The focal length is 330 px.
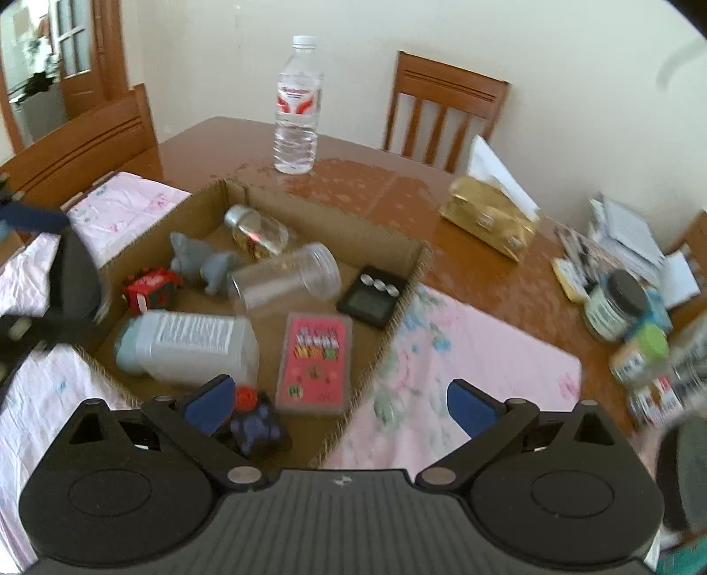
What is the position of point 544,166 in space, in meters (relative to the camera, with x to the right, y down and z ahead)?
(0.724, -0.492, 0.947)

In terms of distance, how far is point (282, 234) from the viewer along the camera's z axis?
11.94 inches

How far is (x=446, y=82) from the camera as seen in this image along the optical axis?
0.863 metres

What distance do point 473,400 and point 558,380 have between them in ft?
0.864

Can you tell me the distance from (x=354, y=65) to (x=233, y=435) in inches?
48.84

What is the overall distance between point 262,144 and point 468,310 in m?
0.467

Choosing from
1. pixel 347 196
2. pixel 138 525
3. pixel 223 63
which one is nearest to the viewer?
pixel 138 525

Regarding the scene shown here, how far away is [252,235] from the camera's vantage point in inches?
12.21

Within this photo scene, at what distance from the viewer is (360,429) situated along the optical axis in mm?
252

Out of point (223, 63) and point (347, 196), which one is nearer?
point (347, 196)

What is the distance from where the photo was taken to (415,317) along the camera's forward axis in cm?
32.9

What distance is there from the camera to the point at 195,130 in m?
0.592

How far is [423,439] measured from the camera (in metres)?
0.250

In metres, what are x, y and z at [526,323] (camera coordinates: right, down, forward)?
(0.213, 0.022, 0.341)

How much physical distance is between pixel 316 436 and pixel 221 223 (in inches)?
10.80

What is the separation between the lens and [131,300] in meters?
0.249

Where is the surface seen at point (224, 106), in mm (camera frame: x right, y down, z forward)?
(-574, -949, 1305)

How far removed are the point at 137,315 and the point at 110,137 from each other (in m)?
0.502

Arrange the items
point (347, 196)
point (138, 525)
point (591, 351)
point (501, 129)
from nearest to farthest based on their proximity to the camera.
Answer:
point (138, 525) → point (591, 351) → point (347, 196) → point (501, 129)

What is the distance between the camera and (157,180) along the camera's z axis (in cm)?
45.8

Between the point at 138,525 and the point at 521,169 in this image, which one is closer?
the point at 138,525

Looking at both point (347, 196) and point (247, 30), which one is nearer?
point (347, 196)

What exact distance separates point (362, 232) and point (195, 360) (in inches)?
7.72
